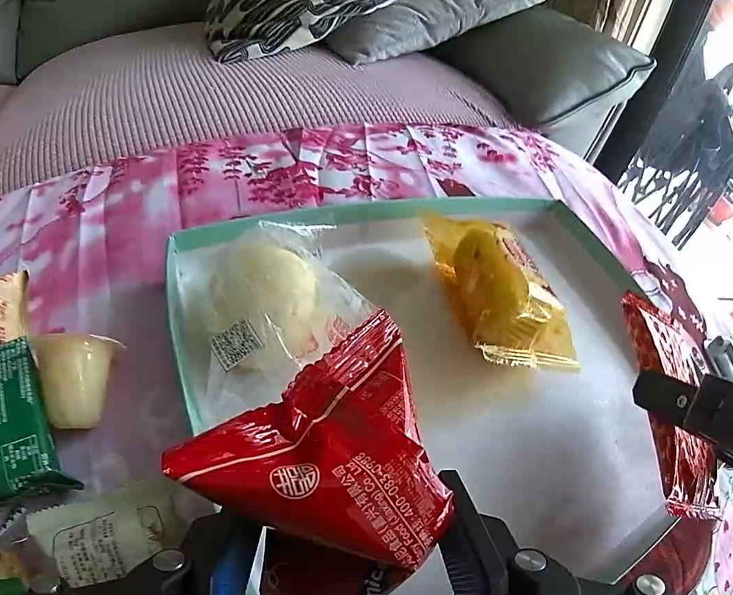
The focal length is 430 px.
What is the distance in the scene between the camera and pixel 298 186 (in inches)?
11.82

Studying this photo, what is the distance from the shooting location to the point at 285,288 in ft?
0.568

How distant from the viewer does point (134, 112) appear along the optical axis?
35.6 centimetres

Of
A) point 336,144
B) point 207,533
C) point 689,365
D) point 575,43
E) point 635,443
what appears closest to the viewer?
point 207,533

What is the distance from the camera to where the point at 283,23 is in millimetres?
443

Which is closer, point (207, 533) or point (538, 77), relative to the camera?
point (207, 533)

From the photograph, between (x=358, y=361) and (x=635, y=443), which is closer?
(x=358, y=361)

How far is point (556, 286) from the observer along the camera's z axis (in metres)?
0.285

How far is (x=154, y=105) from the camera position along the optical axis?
366 mm

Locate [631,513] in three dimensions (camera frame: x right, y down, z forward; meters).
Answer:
(0.147, 0.108, 0.175)

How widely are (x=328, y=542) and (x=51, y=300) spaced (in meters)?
0.215

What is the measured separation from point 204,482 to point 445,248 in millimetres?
206

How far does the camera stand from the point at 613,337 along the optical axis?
0.858 feet

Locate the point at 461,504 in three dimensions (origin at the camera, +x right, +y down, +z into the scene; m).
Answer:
(0.023, 0.048, 0.090)

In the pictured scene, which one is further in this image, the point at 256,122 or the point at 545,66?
the point at 545,66

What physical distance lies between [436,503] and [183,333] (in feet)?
0.423

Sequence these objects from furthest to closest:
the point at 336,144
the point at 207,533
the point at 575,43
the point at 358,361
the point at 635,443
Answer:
the point at 575,43 → the point at 336,144 → the point at 635,443 → the point at 358,361 → the point at 207,533

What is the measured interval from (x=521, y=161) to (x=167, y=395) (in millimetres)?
398

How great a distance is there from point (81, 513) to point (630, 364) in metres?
0.323

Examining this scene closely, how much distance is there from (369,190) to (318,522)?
0.875 feet

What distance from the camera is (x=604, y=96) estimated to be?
536 mm

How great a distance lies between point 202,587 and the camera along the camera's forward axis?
0.199 feet

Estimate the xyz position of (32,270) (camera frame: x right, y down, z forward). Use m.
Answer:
(-0.208, -0.027, 0.207)
